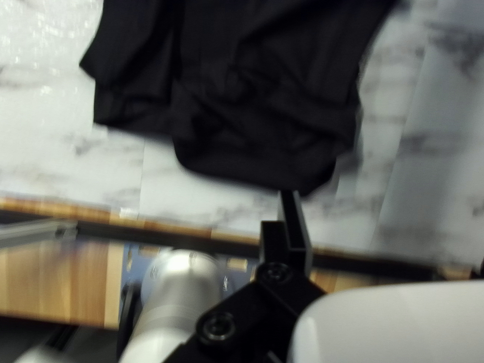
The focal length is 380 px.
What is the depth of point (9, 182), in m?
0.482
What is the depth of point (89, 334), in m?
0.950
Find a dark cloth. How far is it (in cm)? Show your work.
Position in the image: (225, 74)
Opposite edges: (95, 97), (357, 97)
Size in the image = 357 - 95 = 262 px
True size: about 29.9 cm
Distance = focal length * true size / size in the image = 380 * 29.9 / 262 = 43.4 cm
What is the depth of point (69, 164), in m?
0.475
